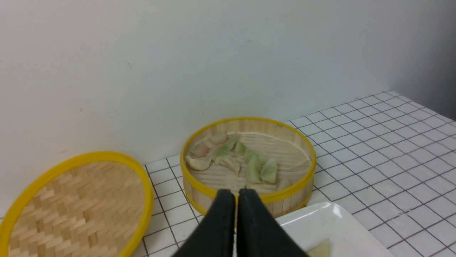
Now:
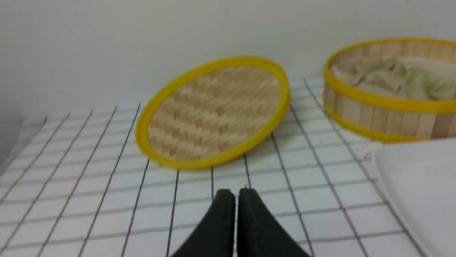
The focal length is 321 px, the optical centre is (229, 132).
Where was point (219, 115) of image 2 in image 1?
[87, 220]
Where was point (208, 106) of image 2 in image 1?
[74, 211]
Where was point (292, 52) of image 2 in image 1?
[152, 137]
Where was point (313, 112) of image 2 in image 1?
[177, 197]
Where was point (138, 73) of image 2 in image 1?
out of view
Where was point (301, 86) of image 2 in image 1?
[165, 166]
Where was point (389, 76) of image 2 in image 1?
[231, 161]
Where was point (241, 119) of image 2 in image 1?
[109, 224]
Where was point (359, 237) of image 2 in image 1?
out of view
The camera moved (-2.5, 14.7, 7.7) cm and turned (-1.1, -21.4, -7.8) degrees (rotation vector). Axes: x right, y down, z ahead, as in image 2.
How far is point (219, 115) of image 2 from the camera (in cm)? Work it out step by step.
In image 1: (87, 220)
Lens distortion: small
With the camera's turn undone = (87, 220) rotated by (1.1, 21.4, 7.8) degrees = (206, 195)
Parallax in y = 195 - 115 = 80 px
Pixels from centre = 195 - 132 = 63 px
Depth = (focal length * move down - pixels from centre * move ahead) / parallax = (321 * 14.7 - 63 * 7.7) / 80 = (4718.7 - 485.1) / 80 = 4233.6 / 80 = 52.9 cm
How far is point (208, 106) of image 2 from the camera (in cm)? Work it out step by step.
In image 1: (74, 211)
Lens distortion: small
With the camera's turn undone = (74, 211) rotated by (1.1, 21.4, 7.8) degrees = (197, 185)
Parallax in y = 185 - 106 = 79 px
Pixels from centre = 185 - 132 = 53 px
Depth = (focal length * move down - pixels from centre * move ahead) / parallax = (321 * 14.7 - 53 * 7.7) / 79 = (4718.7 - 408.1) / 79 = 4310.6 / 79 = 54.6 cm
